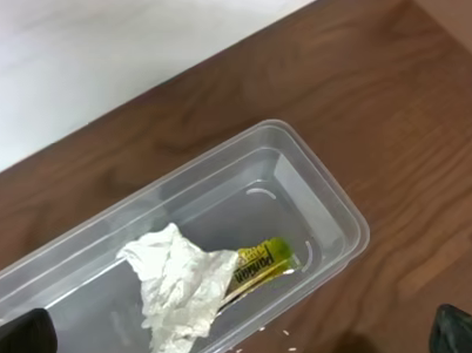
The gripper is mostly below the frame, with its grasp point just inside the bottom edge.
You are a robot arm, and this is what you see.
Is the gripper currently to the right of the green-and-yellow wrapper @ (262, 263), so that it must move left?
No
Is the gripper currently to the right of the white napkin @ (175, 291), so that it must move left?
Yes
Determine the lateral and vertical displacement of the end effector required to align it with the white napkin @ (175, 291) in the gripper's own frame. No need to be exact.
The in-plane displacement from the gripper axis to the white napkin @ (175, 291) amounts to 5 centimeters left and 14 centimeters down.
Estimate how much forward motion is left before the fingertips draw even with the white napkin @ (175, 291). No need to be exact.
The white napkin @ (175, 291) is 20 centimeters ahead.
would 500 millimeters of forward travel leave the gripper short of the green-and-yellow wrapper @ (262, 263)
No
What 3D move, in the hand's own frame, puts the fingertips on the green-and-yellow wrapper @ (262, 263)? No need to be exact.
You'd move 2 centimeters right, 13 centimeters down and 24 centimeters forward.
